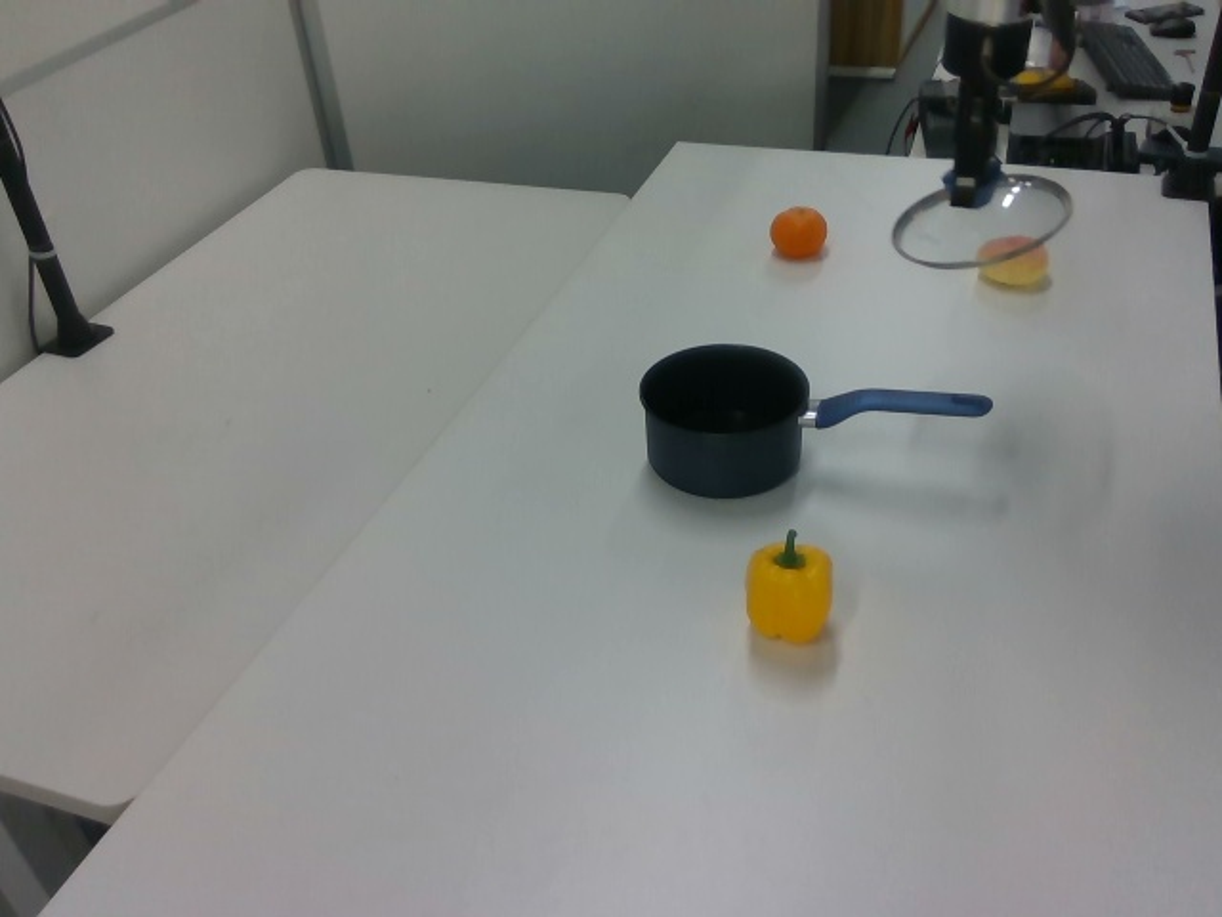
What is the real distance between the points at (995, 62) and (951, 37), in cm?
4.5
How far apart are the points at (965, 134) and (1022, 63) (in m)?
0.079
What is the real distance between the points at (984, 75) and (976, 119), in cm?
3.9
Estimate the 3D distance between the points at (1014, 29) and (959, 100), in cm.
7.9
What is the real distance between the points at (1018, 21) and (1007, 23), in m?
0.023
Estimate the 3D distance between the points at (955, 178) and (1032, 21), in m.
0.149
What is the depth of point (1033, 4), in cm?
97.7
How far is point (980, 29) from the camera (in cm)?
101.9
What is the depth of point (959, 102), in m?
1.067
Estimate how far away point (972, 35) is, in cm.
100.9
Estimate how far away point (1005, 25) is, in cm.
102.0
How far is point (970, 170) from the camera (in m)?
1.064
